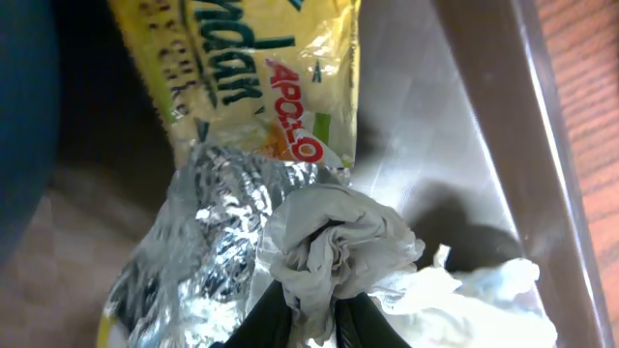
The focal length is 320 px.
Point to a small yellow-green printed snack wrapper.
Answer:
(246, 67)

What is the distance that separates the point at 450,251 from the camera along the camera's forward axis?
117mm

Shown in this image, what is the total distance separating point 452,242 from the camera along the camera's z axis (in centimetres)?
11.5

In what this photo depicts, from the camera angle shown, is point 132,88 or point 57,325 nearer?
point 132,88

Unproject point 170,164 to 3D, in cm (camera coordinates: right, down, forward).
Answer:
(-4.4, -0.3, 9.7)

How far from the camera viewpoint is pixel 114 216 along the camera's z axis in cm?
10.4

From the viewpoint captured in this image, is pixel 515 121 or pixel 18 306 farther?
pixel 18 306

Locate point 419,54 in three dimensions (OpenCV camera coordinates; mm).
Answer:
(30, -34, 87)

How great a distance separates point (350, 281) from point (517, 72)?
0.073 m

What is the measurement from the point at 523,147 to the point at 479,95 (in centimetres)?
2.3

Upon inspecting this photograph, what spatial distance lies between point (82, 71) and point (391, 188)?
97 millimetres

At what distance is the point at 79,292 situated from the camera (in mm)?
116

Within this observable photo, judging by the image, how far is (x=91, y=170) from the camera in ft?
0.318

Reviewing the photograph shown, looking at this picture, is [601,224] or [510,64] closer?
[510,64]

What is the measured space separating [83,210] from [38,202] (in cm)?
1.3

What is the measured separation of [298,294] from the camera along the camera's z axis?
73 mm

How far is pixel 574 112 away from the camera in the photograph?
99mm

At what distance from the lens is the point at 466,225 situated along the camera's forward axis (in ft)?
0.368
